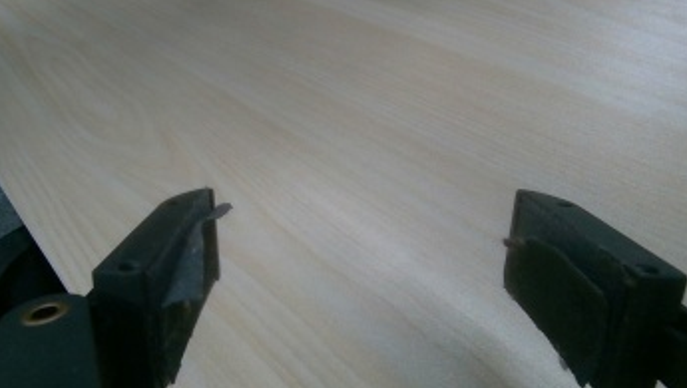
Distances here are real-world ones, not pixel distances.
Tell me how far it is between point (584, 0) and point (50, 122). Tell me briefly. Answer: Around 28.3cm.
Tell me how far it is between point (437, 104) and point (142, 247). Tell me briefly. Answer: Around 14.7cm.
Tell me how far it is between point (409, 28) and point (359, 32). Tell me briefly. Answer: Around 2.6cm.
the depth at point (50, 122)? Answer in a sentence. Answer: Point (50, 122) sits about 22.7cm away.
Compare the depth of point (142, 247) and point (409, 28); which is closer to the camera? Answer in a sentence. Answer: The closer one is point (142, 247).
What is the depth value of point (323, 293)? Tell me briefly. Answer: Roughly 14.7cm from the viewpoint.
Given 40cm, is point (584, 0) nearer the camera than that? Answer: Yes
